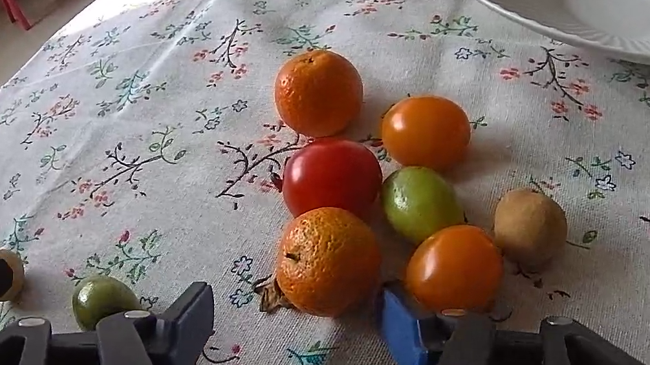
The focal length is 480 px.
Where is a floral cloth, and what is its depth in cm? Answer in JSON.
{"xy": [129, 156], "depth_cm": 26.8}
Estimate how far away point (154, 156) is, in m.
0.260
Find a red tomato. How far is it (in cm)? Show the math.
Position in the image: (330, 174)
Edge pixels: (283, 177), (381, 176)
Span in pixels = sqrt((381 - 283)^2 + (177 - 176)^2) = 98 px
True span ≈ 3.8 cm
Distance = focal length * true span / span in pixels = 480 * 3.8 / 98 = 18.6 cm
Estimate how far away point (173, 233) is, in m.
0.217
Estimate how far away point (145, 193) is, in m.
0.242
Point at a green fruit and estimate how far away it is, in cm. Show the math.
Position in the image: (420, 203)
Edge pixels: (387, 217), (451, 187)
Span in pixels = sqrt((451 - 387)^2 + (217 - 187)^2) = 71 px
True span ≈ 2.5 cm
Distance = focal length * true span / span in pixels = 480 * 2.5 / 71 = 16.9 cm
